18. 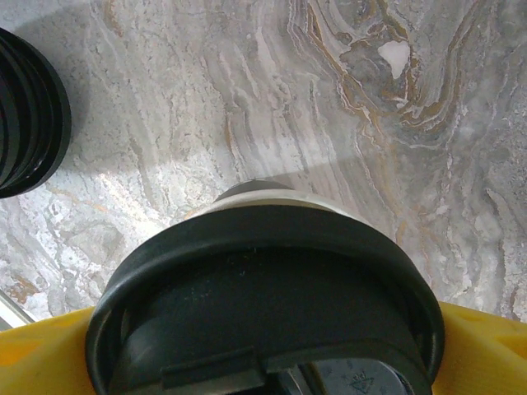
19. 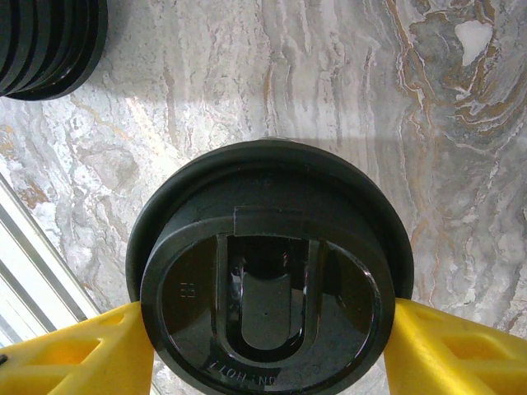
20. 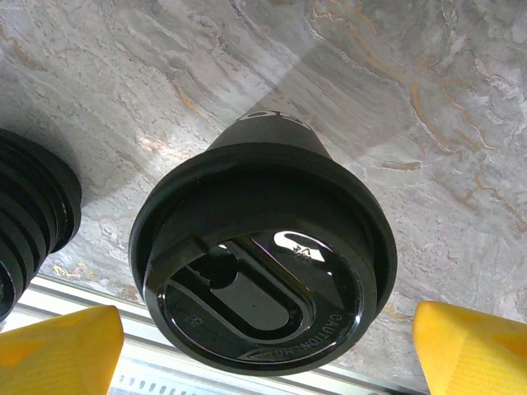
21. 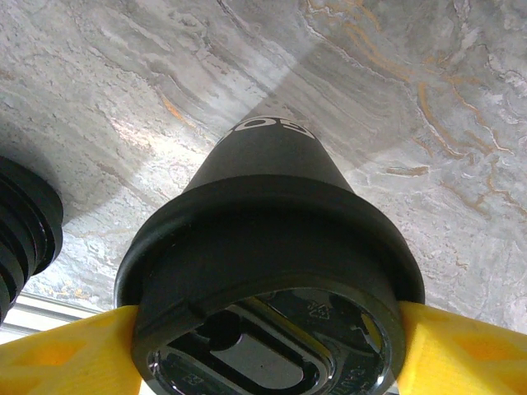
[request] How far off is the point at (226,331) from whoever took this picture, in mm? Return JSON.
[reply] {"value_mm": 78}
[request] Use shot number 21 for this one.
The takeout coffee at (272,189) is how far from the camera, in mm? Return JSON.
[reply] {"value_mm": 73}
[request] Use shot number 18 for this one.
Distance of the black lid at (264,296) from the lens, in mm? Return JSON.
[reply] {"value_mm": 62}
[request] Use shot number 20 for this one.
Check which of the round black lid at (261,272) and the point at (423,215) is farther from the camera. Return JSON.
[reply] {"value": "point at (423,215)"}
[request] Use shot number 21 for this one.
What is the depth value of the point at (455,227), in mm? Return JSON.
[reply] {"value_mm": 208}
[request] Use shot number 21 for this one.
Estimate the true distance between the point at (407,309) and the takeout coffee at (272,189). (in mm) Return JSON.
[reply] {"value_mm": 48}
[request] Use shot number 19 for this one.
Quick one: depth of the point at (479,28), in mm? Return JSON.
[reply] {"value_mm": 168}
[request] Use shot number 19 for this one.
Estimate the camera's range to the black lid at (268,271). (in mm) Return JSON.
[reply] {"value_mm": 81}
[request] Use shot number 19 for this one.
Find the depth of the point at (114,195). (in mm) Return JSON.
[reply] {"value_mm": 210}
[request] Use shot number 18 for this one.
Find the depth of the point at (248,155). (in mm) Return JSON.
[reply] {"value_mm": 202}
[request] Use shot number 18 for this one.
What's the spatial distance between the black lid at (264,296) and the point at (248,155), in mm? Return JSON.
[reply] {"value_mm": 147}
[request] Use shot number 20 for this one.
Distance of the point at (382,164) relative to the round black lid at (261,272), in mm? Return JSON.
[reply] {"value_mm": 142}
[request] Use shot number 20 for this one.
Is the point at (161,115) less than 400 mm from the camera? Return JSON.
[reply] {"value": true}
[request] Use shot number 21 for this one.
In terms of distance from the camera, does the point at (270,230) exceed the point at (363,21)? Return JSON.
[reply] {"value": false}
